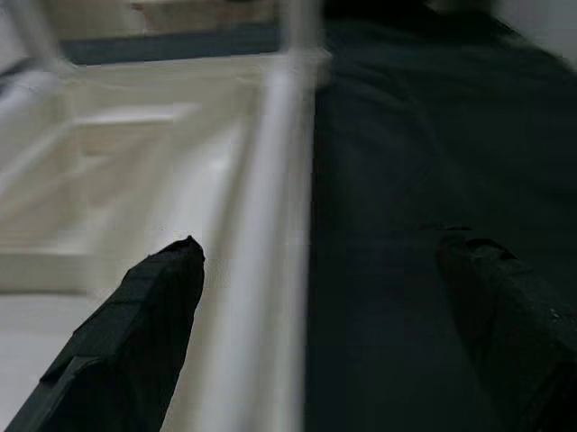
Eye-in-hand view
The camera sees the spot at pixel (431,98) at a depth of 48.5 centimeters.
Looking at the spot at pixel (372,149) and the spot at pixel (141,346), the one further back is the spot at pixel (372,149).
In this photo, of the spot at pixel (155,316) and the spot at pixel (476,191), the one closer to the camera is the spot at pixel (155,316).
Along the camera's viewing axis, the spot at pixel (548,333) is 6.1 centimeters out.
